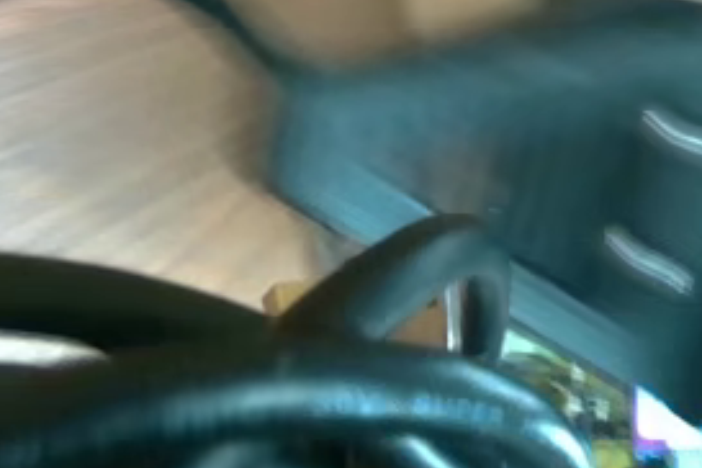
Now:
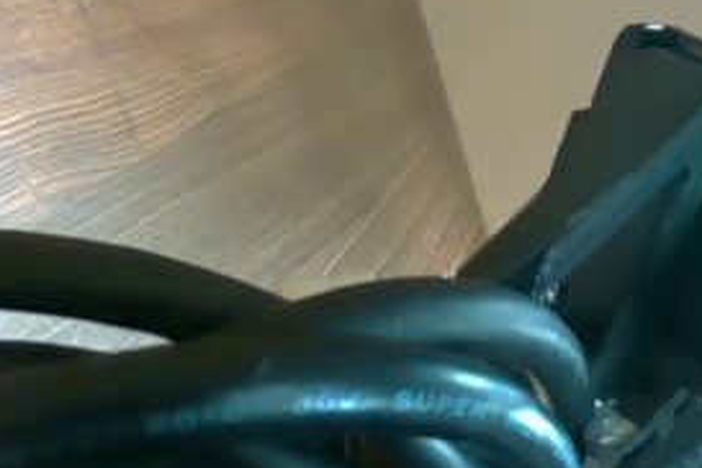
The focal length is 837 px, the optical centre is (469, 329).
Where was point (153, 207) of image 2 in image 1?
[122, 49]
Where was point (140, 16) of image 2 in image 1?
out of view
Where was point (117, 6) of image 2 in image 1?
out of view
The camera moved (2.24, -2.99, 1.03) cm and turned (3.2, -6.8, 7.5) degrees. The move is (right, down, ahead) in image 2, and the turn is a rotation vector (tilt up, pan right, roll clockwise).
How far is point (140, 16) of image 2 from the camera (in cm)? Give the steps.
Same point in image 1: out of view, so can't triangulate
Depth ~ 39.9 cm
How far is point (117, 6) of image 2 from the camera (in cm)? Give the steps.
Same point in image 1: out of view, so can't triangulate
Depth ~ 38.4 cm
